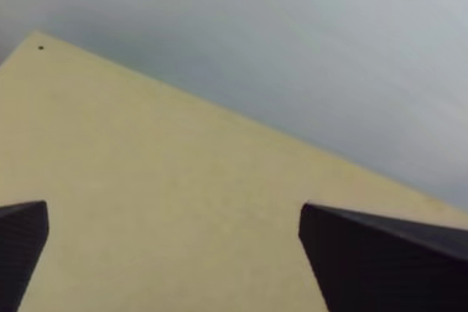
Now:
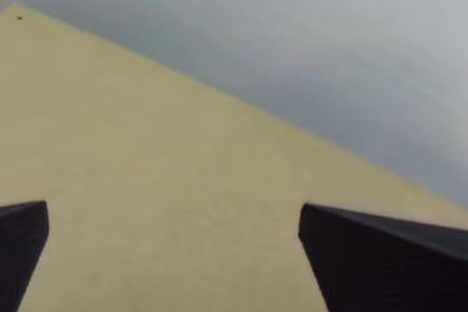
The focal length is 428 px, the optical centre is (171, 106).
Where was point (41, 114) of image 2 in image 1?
[67, 150]
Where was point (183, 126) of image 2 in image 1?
[208, 155]
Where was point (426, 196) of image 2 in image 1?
[446, 211]
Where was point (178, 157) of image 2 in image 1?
[204, 188]
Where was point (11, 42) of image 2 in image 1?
[33, 75]
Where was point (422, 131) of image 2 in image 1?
[443, 146]
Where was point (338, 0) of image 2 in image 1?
[359, 21]
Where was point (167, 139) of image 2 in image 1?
[192, 169]
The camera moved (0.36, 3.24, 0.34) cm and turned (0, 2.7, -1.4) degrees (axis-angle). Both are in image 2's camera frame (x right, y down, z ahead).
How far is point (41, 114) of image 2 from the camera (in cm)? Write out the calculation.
In image 1: (67, 150)
Lens distortion: too large to triangulate
Estimated depth ≈ 40.0 cm
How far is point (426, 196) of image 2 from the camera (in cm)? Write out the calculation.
In image 1: (446, 211)
Lens distortion: too large to triangulate
Estimated depth ≈ 54.2 cm
